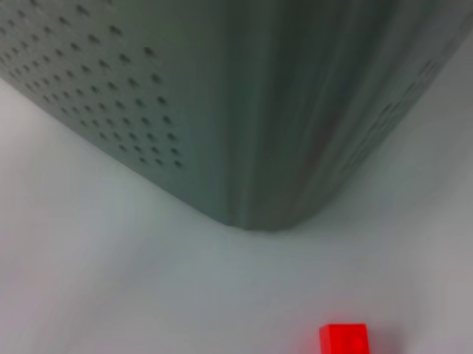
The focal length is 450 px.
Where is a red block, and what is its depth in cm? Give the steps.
Position in the image: (344, 341)
Endpoints: (319, 338), (367, 338)
Span in pixels = 367 - 319 = 48 px
Physical span ≈ 2.1 cm
Distance = focal length · physical span / span in pixels = 450 · 2.1 / 48 = 19.7 cm
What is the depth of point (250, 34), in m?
0.083
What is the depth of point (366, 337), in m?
0.185
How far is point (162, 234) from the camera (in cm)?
21.6
